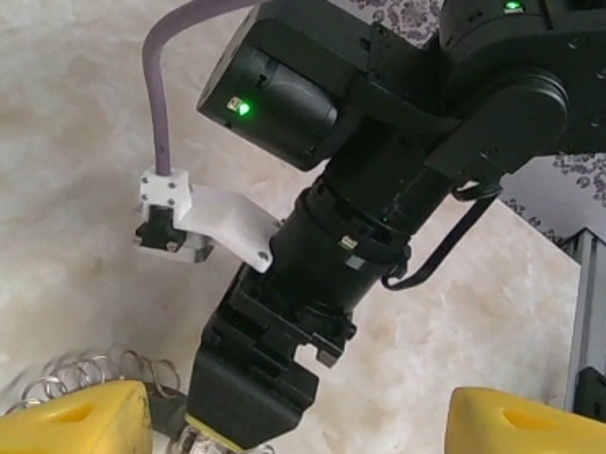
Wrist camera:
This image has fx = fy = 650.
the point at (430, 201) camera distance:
0.29 m
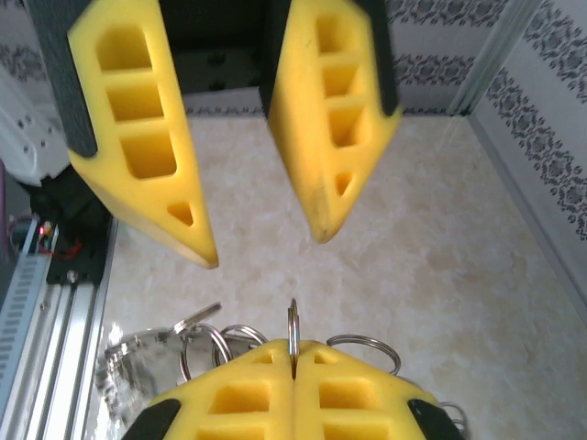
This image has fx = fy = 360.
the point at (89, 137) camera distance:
0.08 m
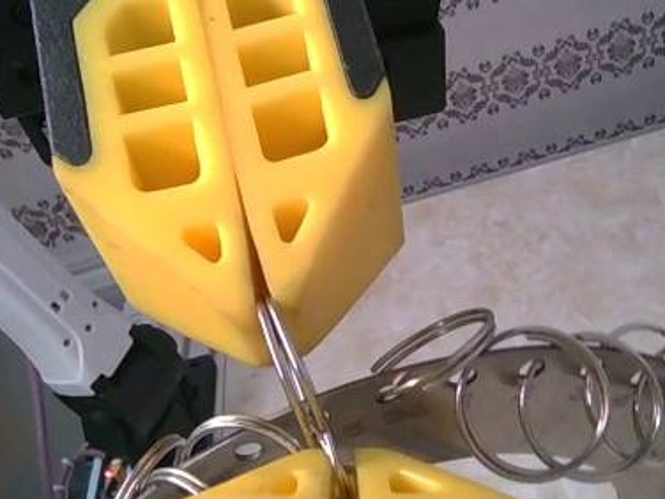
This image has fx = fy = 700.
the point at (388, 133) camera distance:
0.10 m
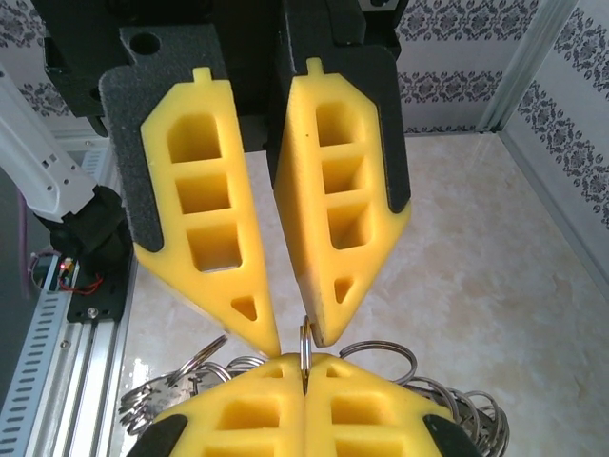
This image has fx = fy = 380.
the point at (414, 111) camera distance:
0.82 m
